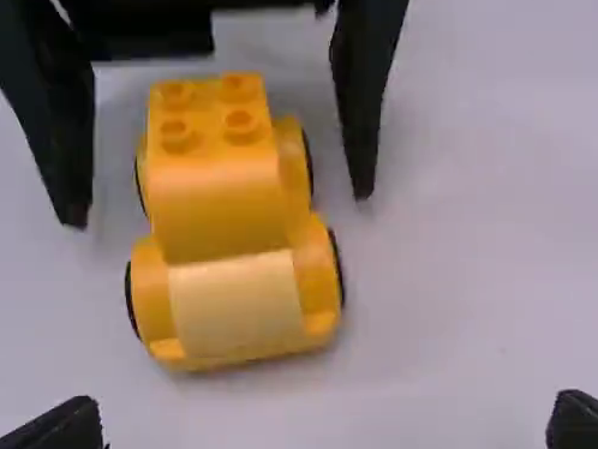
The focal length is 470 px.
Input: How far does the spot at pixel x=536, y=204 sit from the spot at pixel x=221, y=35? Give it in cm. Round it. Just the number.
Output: 19
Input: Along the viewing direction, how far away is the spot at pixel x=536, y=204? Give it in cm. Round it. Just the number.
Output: 18
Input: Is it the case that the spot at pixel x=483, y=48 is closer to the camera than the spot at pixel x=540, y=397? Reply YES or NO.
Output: NO
